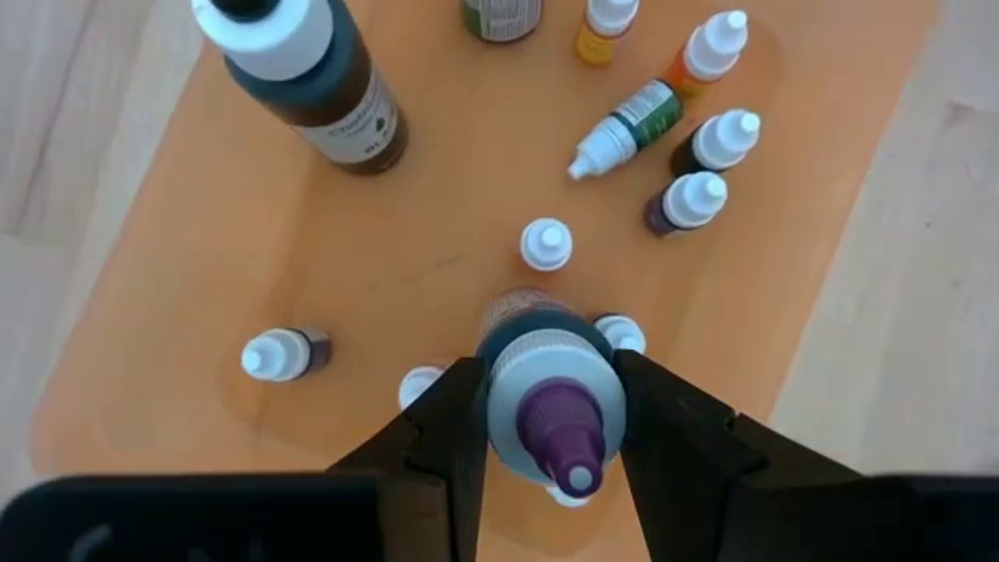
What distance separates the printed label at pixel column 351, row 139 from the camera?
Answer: 158 mm.
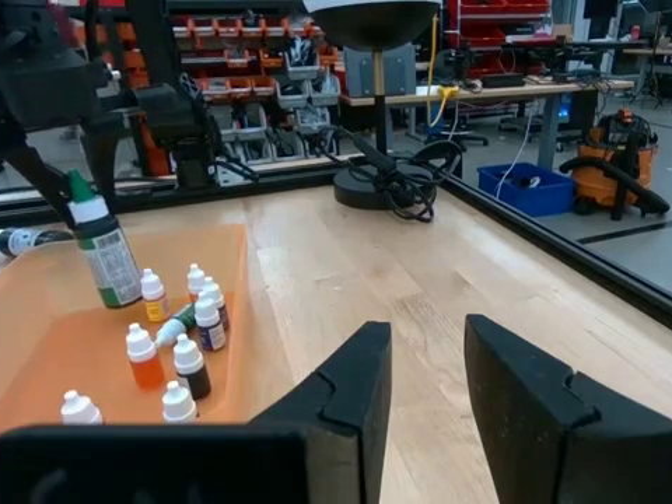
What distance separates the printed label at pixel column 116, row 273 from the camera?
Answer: 373 mm.
